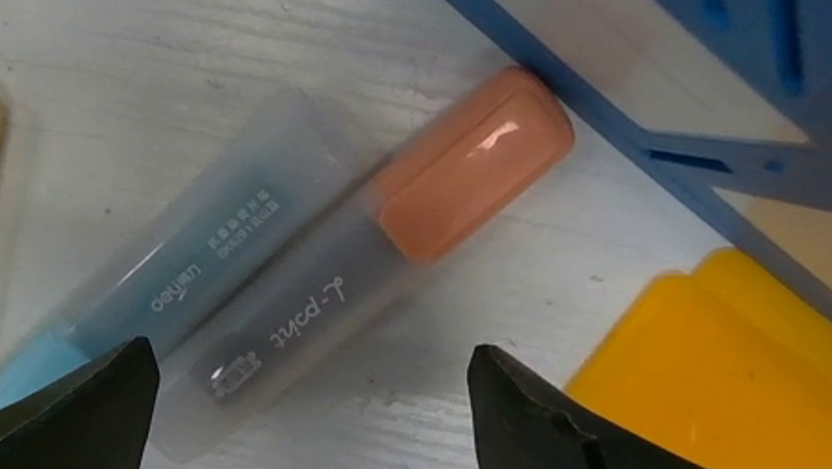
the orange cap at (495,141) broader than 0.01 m yep
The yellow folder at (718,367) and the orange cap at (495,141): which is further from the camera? The yellow folder is further.
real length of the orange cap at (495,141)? About 0.044 m, I think.
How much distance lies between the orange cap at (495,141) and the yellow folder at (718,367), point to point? Just about 0.085 m.
